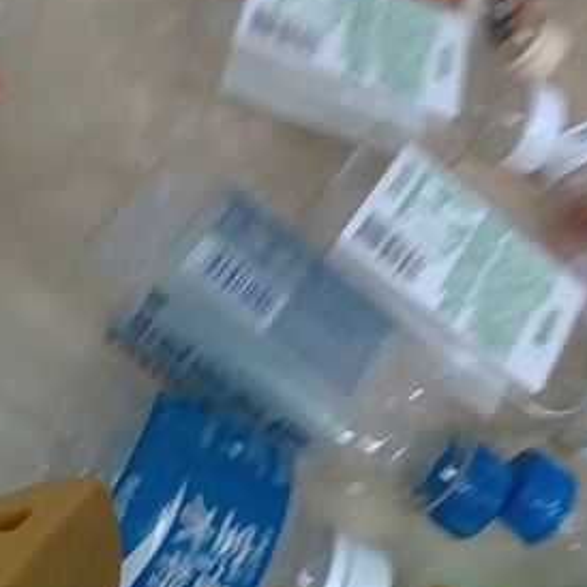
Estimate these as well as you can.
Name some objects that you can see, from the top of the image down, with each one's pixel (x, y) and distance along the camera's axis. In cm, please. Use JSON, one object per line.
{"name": "clear bottle white label", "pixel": [435, 243], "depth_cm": 31.0}
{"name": "clear plastic bottle", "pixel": [196, 281], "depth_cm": 25.6}
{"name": "clear bottle blue label", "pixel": [245, 311], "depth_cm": 25.8}

